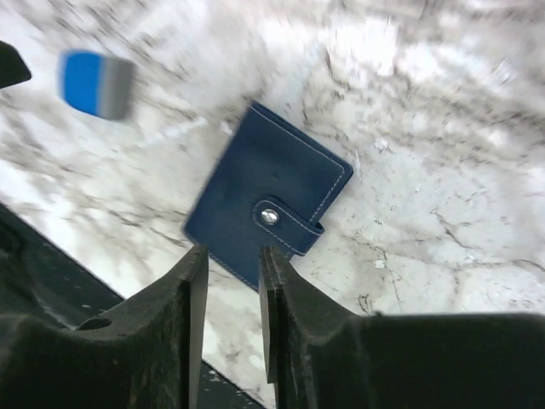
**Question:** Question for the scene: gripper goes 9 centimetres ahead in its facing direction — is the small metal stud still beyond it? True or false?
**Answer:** False

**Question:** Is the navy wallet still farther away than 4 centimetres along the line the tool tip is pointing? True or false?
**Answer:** True

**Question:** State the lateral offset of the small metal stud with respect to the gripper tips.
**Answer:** 1.9 centimetres to the right

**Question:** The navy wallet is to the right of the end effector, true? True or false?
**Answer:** True

